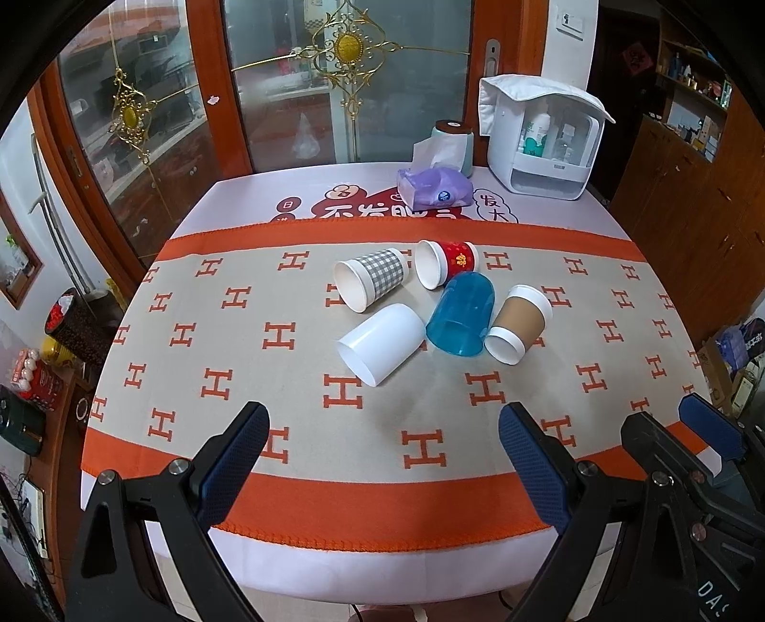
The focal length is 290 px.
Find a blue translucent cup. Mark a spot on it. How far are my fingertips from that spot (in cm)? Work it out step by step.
Where the fingertips would meet: at (380, 401), depth: about 13.1 cm
Blue translucent cup: at (468, 305), depth: about 33.6 cm
Ahead = object depth - fingertip depth = 33.6 - 13.1 = 20.5 cm
Right of the fingertips: about 10.4 cm
Down from the fingertips: about -5.7 cm
Total distance = sqrt(ahead^2 + right^2 + down^2) = sqrt(20.5^2 + 10.4^2 + (-5.7)^2) = 23.7 cm
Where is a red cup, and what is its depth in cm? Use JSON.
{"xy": [436, 260], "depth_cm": 39.4}
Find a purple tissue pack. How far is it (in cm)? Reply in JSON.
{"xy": [439, 186], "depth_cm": 52.2}
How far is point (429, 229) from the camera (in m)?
0.514
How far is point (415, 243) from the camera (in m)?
0.490
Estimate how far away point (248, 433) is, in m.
0.094
